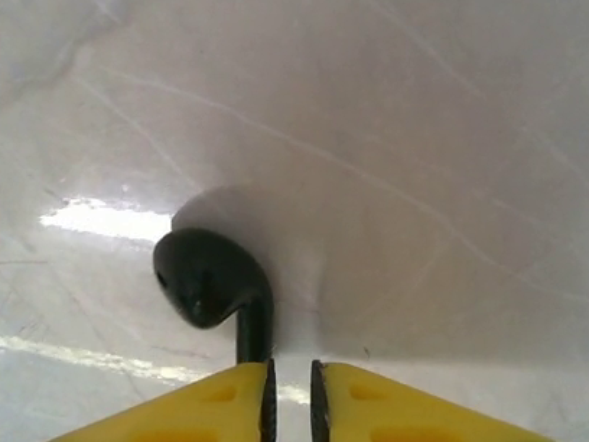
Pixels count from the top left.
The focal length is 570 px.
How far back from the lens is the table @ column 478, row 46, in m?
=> 0.074 metres.
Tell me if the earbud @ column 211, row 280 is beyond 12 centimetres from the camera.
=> No.
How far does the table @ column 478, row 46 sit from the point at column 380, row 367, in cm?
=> 5.8 centimetres.
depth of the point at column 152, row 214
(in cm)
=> 9.2 centimetres.
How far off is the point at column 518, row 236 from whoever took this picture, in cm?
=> 8.7 centimetres.
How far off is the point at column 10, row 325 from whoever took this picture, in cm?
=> 10.8 centimetres.
